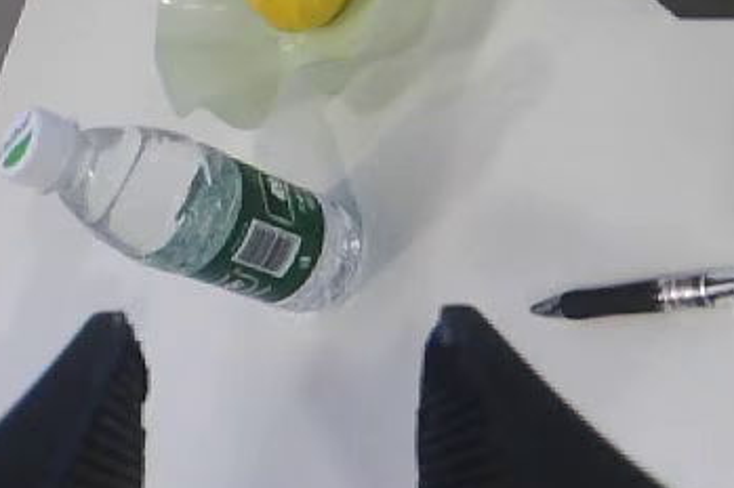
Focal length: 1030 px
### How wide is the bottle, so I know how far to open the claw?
0.059 metres

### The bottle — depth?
0.441 metres

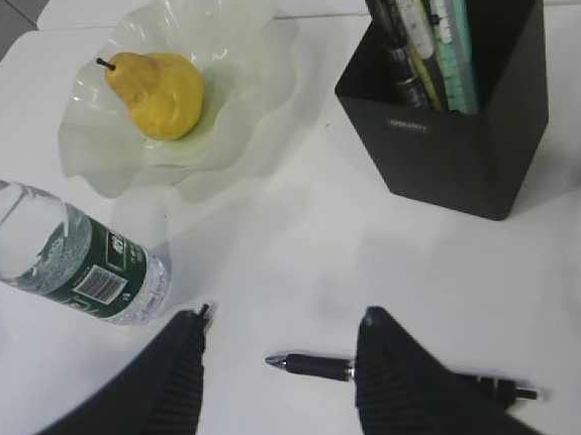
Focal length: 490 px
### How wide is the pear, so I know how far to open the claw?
0.070 metres

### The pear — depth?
0.405 metres

